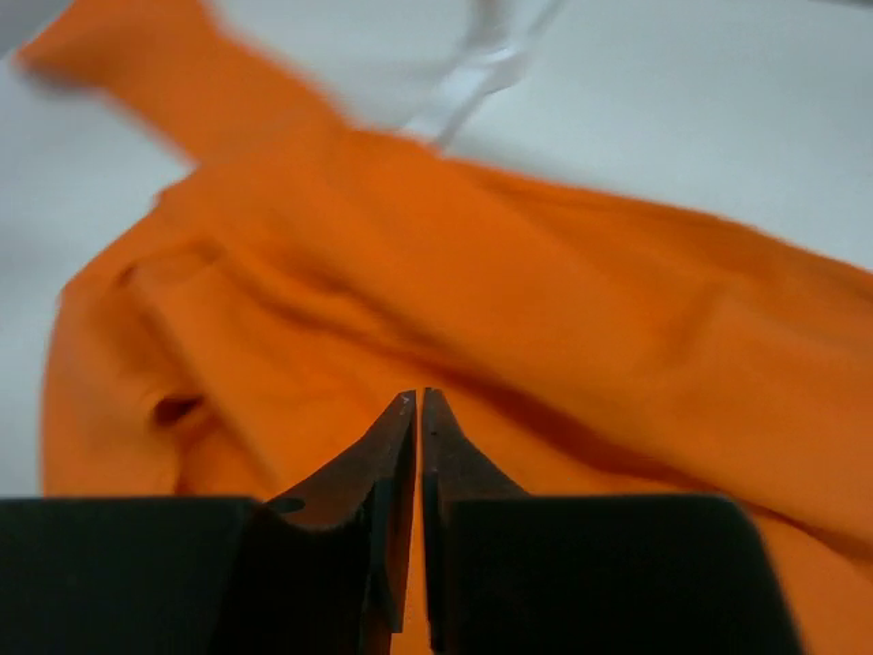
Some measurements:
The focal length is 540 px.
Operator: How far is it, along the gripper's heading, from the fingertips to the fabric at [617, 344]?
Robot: 9.3 centimeters
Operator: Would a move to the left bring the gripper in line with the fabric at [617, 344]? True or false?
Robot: False
